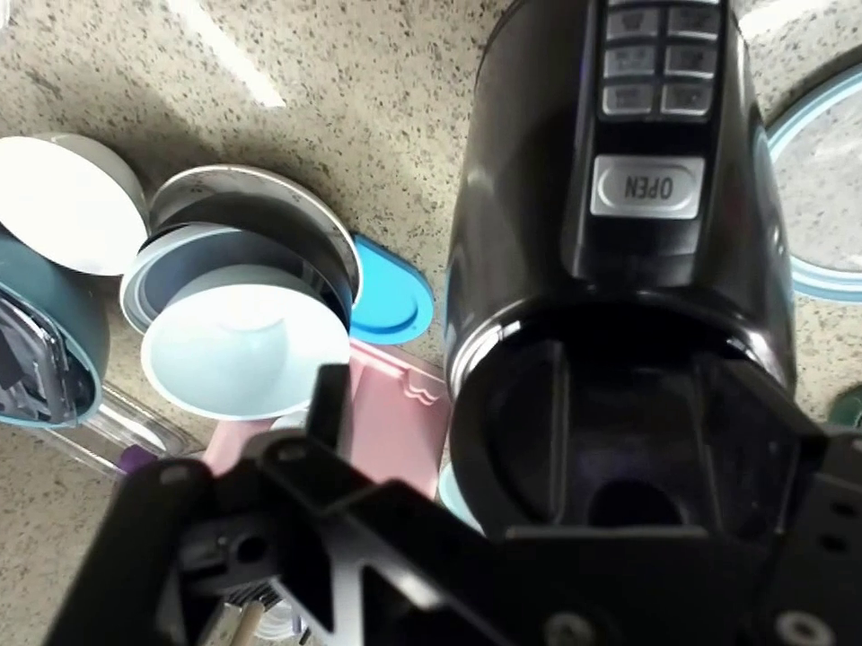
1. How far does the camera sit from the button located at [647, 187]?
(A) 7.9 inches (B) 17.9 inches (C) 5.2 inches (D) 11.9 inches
A
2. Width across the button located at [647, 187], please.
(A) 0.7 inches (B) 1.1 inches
A
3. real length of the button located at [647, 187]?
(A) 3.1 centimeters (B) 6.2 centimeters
A
